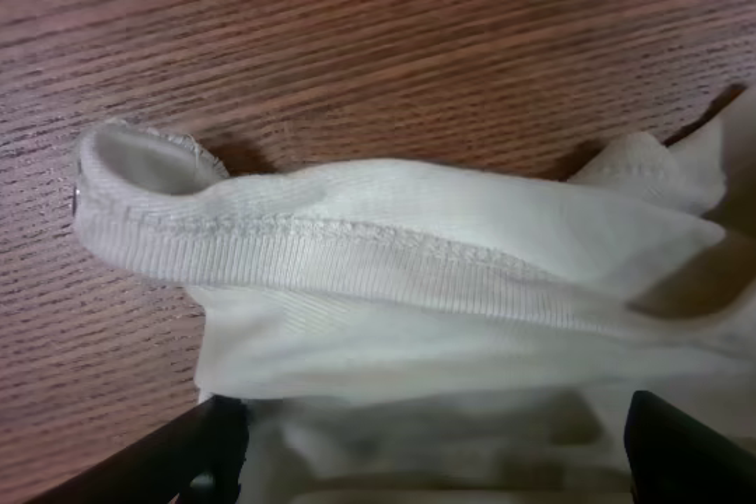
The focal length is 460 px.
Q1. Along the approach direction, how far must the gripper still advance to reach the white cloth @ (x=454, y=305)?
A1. The gripper's remaining advance to be level with the white cloth @ (x=454, y=305) is 0.3 inches.

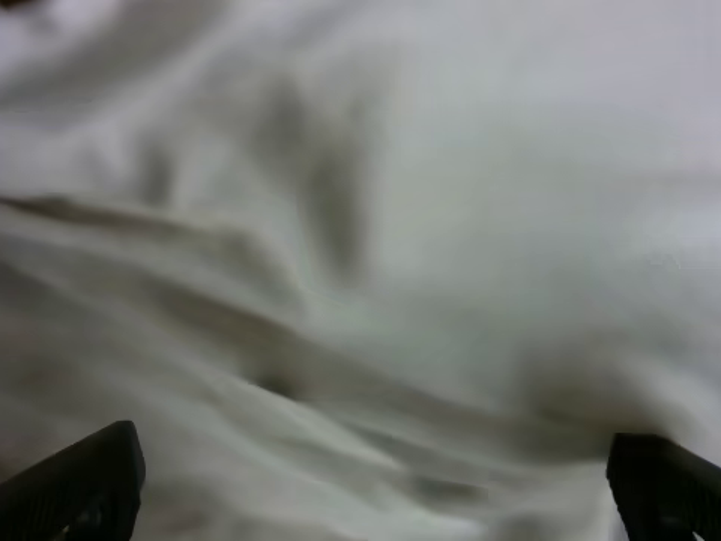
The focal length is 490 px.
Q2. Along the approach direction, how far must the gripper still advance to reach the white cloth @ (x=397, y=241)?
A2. The gripper's remaining advance to be level with the white cloth @ (x=397, y=241) is 1.0 inches.

